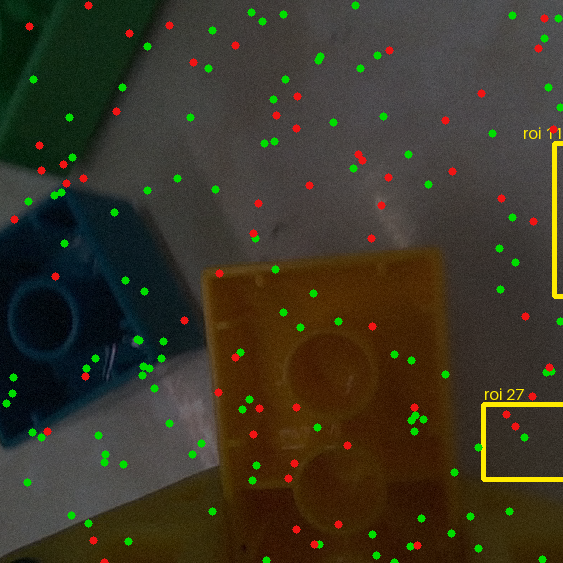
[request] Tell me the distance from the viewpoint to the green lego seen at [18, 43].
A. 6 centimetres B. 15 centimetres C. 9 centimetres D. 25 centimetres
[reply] C. 9 centimetres
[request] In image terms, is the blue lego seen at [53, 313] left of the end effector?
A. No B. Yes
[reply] B. Yes
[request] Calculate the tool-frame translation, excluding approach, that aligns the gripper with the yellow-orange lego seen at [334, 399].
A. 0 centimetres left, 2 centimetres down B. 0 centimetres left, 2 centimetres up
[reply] B. 0 centimetres left, 2 centimetres up
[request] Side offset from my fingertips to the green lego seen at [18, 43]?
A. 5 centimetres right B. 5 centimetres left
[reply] B. 5 centimetres left
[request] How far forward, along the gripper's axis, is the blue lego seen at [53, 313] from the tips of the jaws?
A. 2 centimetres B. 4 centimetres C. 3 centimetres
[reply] A. 2 centimetres
